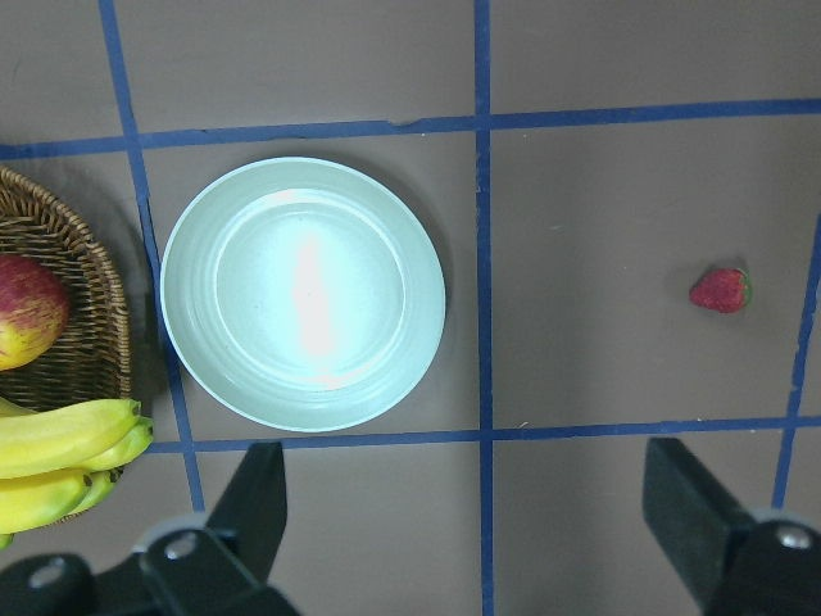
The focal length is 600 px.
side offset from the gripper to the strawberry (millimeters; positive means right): 190
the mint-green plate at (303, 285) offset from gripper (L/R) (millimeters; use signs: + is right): -101
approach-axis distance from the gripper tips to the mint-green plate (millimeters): 271
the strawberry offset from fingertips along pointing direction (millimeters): 261
